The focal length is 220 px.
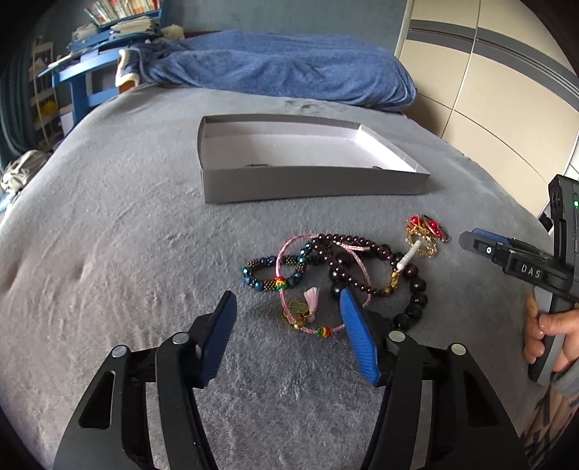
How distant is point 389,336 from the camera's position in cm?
7.2

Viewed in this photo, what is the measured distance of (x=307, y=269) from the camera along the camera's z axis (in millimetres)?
161

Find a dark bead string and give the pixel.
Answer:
[356, 283]

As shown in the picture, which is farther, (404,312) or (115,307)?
(404,312)

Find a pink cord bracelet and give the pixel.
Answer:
(289, 307)

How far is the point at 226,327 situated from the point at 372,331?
0.063m

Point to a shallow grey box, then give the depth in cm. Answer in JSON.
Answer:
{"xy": [311, 184], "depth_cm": 21.0}

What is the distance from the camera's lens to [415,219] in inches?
8.66

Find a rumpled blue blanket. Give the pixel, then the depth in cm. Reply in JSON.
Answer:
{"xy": [282, 72], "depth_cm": 73.2}

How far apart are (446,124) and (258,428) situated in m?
1.768

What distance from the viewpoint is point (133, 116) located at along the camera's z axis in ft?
1.235

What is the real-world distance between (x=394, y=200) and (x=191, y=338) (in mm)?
265

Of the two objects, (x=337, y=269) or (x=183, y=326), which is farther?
(x=337, y=269)

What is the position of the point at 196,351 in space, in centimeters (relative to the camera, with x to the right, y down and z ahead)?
(-3.4, 4.0, 6.8)

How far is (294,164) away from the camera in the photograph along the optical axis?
27.1 cm

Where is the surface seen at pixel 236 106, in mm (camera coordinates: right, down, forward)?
(-128, -321, 463)

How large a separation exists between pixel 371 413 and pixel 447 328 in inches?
3.73

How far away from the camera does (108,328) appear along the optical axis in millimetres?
97

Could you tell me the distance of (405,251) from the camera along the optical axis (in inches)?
7.50

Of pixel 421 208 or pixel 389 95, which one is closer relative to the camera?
pixel 421 208

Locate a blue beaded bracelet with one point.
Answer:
(269, 276)

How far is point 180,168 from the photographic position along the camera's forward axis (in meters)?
0.232

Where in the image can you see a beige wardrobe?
(499, 90)
